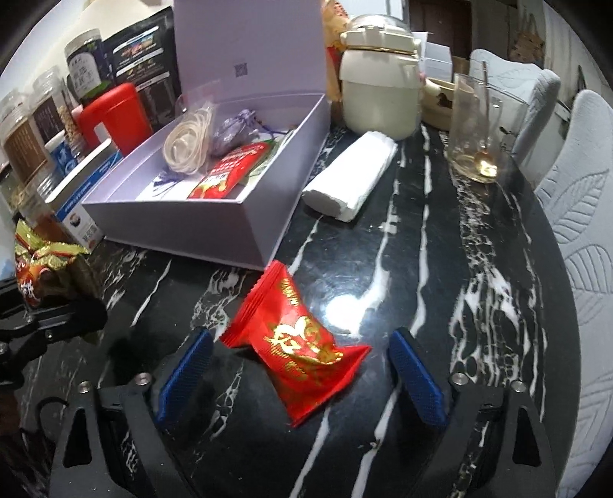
[request] Okay, how far behind point (347, 360) does point (301, 277) sit?
[reply] 0.058 m
[request] In this picture, how far from the camera is point (398, 442)?
[reply] 0.085 m
[request] Which is closer to where the photo was taken from, point (368, 414) or point (103, 331)?
[reply] point (368, 414)
[request] Pick the farther one: point (457, 359) or point (383, 254).
[reply] point (383, 254)
[request] I'm wondering how far point (103, 331) is from point (368, 414).
[reply] 0.203 m
[request] How far apart, point to point, are point (301, 277) and point (347, 360)?
[reply] 0.069 m
